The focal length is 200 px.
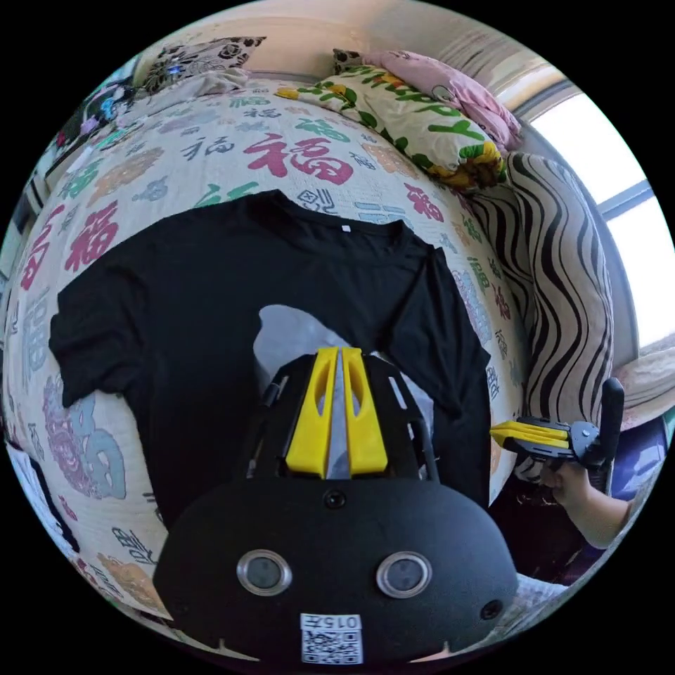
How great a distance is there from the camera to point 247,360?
6.33 inches

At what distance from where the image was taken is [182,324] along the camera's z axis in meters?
0.142

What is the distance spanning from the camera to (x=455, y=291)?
0.276 m

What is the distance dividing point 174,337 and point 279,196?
0.182 metres

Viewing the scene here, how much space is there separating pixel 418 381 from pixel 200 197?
0.355m

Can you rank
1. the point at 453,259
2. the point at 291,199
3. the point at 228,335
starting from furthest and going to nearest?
1. the point at 453,259
2. the point at 291,199
3. the point at 228,335

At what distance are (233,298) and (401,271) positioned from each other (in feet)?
0.690

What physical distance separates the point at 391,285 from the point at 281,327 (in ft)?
0.483

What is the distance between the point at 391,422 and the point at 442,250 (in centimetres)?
31.9

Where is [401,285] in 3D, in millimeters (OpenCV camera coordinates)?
(81, -77, 246)

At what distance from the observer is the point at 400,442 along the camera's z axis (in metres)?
0.066

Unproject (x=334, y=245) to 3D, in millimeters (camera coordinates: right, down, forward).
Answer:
(-6, -116, 215)

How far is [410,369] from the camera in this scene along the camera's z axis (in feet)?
0.713

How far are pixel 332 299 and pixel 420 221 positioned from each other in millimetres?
276

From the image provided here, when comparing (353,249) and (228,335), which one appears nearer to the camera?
(228,335)

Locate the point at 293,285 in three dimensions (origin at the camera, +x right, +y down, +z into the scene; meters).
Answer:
(-0.045, -0.057, 0.187)

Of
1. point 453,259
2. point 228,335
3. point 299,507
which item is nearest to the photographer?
point 299,507

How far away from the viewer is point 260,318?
17.1cm

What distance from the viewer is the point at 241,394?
0.503 ft

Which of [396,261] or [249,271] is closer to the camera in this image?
[249,271]

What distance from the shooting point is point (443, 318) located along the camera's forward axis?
9.75 inches

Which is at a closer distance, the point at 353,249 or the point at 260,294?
the point at 260,294

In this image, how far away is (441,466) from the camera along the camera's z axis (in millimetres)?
218
